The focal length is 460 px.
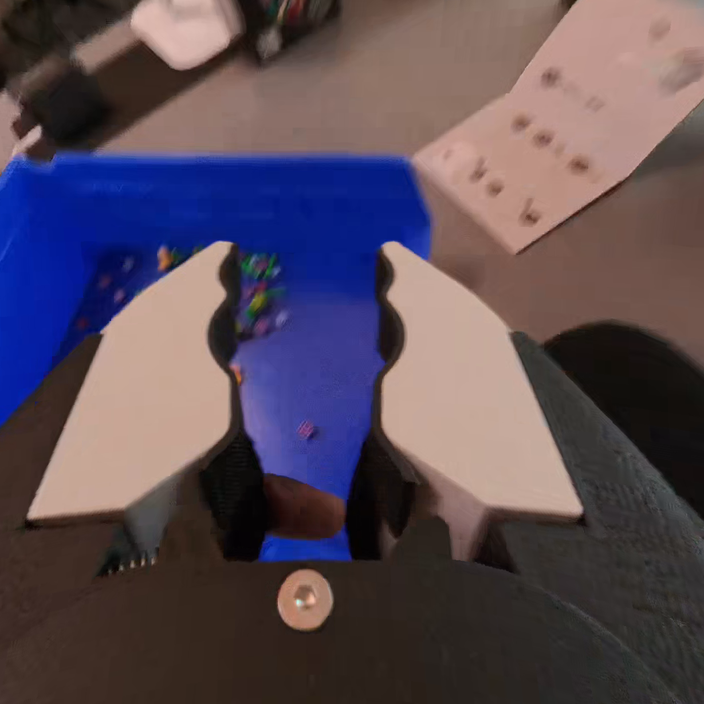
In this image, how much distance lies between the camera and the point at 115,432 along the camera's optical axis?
0.236ft

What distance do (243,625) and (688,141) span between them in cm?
43.0

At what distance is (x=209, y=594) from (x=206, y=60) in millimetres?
549

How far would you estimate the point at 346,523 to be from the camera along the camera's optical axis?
29.0cm

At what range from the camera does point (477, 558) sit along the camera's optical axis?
0.238 feet

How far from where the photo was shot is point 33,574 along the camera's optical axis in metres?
0.057

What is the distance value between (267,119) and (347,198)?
19.7 centimetres

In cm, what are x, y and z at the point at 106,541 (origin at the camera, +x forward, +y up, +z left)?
(6.0, -2.3, 3.2)

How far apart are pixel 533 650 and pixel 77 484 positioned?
0.192 feet

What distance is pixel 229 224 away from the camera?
32.1 centimetres

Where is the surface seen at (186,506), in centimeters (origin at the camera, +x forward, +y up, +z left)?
(6.8, -2.1, 2.4)

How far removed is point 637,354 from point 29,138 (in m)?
0.568

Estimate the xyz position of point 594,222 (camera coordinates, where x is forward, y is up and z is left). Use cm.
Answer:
(33.1, 9.5, -16.8)

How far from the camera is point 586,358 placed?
0.289 metres

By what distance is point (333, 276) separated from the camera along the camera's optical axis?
0.341 metres

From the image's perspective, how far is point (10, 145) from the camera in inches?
17.54

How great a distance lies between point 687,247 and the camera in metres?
0.317

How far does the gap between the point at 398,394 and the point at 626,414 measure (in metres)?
0.239
